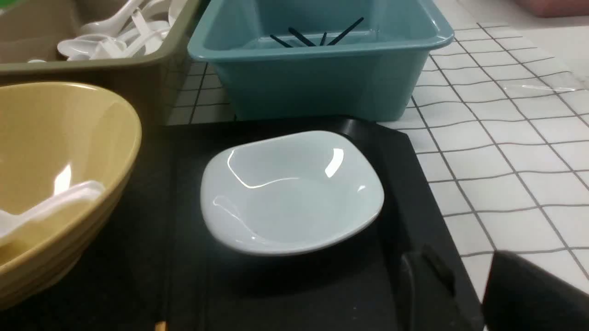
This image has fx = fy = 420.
In this picture, how far from the camera is the dish near (290, 193)?
The camera is 13 in from the dish near (290, 193).
The surface at (568, 82) or the surface at (470, 170), which one's closer?
The surface at (470, 170) is closest.
What depth does the camera see the surface at (175, 117) at?
Depth: 18 in.
How far from the dish near (290, 193) is the surface at (568, 82)?
14 in
Which one is less deep in the scene, the surface at (193, 259) or the surface at (165, 118)?
The surface at (193, 259) is the nearer one.
Distance, the surface at (193, 259) to the surface at (165, 118)?
Approximately 8 in.
Between the surface at (181, 169) and the surface at (252, 209), which is further from where the shot was taken?
The more distant is the surface at (181, 169).
